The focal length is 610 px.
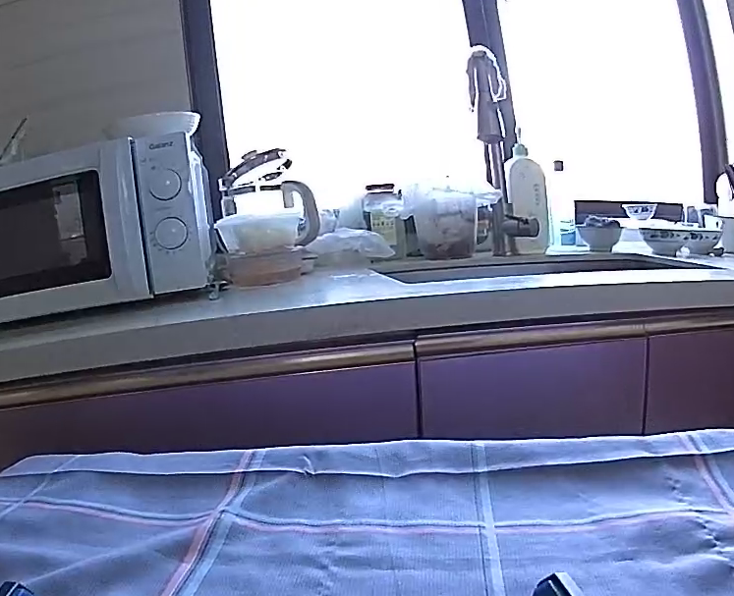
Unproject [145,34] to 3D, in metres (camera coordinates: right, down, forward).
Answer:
(-0.446, -0.592, 1.162)

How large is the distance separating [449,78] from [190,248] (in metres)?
0.854

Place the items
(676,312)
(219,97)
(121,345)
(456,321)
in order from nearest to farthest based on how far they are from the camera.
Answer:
(121,345) < (456,321) < (676,312) < (219,97)

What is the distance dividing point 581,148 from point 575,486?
1330 millimetres

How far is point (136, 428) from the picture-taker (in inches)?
26.66

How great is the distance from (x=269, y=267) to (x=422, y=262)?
347mm

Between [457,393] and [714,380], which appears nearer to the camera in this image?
[457,393]

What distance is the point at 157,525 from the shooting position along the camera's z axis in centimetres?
35.3

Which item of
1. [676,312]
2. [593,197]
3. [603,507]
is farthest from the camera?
[593,197]

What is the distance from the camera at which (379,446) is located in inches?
17.43

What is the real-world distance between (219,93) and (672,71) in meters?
1.269

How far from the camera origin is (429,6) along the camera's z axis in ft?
4.563

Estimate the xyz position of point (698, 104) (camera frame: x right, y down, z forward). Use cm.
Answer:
(99.4, -62.0, 155.8)

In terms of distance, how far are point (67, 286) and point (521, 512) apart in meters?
0.746

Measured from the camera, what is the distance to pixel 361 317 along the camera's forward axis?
717 mm

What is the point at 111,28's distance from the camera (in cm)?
114.4

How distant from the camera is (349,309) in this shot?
0.714 meters

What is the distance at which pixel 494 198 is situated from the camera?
4.098 feet

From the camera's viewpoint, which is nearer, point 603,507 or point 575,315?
point 603,507

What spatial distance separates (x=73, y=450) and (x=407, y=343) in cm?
43.5

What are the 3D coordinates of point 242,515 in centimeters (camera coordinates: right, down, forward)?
(-7.8, 13.8, 35.9)

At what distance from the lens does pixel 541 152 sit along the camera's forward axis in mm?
1325

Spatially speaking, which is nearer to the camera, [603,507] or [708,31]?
[603,507]
